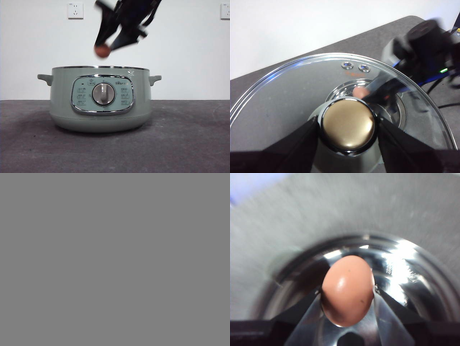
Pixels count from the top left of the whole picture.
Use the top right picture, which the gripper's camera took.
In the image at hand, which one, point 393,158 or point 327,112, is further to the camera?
point 327,112

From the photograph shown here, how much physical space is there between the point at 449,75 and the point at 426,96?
0.561 ft

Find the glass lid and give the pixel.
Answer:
(284, 98)

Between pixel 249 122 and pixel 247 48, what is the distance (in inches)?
25.07

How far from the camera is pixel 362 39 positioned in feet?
3.18

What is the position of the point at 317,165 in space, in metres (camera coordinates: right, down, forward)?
(-0.022, 0.058, 0.121)

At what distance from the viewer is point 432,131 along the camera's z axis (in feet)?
0.61

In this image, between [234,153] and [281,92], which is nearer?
[234,153]

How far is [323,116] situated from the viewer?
116mm

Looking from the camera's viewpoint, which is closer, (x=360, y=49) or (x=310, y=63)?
(x=310, y=63)

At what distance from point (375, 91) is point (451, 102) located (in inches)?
22.25

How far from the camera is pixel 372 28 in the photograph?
1008 mm

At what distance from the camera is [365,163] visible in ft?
0.40

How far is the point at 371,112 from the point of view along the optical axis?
119mm

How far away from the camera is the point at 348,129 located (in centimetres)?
11.0

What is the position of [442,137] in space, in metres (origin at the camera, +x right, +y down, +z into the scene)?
(0.103, 0.055, 0.178)

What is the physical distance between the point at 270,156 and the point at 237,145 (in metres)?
0.12

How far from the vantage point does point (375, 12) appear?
93.6cm
